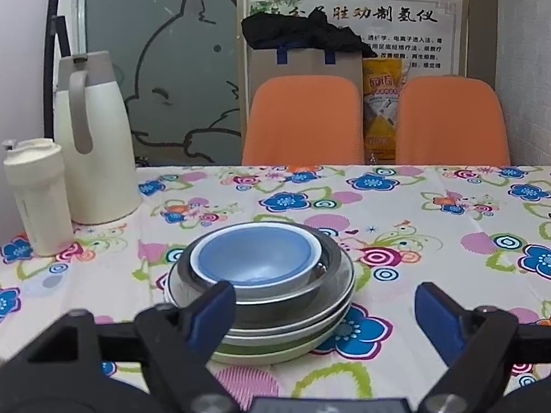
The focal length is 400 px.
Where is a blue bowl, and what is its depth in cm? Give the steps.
Location: (255, 254)
Opposite edges: (190, 263), (319, 257)
Size in the image = √((319 - 190)² + (263 - 257)²) = 129 px
Actual size ≈ 11.1 cm
Distance from the camera = focal length × actual size / size in the image = 400 × 11.1 / 129 = 34.4 cm
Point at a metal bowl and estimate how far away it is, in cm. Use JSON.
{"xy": [314, 289], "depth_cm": 29.7}
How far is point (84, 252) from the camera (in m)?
0.446
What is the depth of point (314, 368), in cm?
29.1
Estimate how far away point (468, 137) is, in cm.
118.4
